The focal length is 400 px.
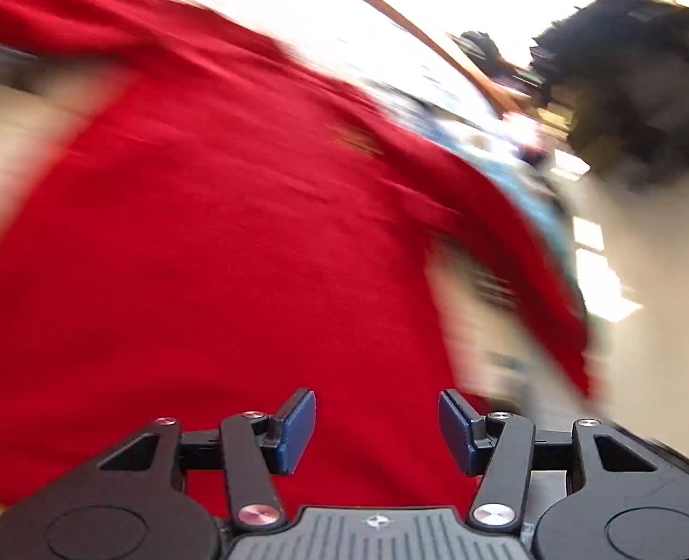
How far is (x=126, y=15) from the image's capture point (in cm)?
26.0

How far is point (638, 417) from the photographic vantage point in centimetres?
97.6

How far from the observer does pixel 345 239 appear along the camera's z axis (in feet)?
1.008

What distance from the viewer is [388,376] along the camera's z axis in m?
0.260

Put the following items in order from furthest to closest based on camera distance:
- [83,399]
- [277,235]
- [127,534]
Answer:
[277,235]
[83,399]
[127,534]

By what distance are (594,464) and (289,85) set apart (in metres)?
0.425

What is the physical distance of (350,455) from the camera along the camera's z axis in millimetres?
213

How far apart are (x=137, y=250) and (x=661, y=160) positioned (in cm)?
149.8

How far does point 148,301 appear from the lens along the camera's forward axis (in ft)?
0.622

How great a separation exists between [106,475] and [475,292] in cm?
38.1

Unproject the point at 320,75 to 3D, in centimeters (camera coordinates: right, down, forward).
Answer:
(-3.3, -25.2, 44.7)

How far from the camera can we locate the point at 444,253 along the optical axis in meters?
0.387

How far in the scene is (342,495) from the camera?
19.5cm

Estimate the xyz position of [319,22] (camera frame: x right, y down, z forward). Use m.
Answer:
(-0.054, -0.451, 0.598)

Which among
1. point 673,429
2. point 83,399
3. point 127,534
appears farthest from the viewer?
point 673,429

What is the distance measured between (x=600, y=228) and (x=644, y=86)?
630 mm

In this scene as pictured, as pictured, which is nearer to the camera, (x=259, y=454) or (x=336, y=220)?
(x=259, y=454)

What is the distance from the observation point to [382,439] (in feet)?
0.753

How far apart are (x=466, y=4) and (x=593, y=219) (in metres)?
1.662

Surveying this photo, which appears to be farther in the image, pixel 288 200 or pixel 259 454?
pixel 288 200

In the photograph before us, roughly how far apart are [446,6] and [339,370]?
8.663ft

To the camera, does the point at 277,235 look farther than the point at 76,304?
Yes

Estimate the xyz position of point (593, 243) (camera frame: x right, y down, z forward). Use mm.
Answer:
(1006, -160, 1398)
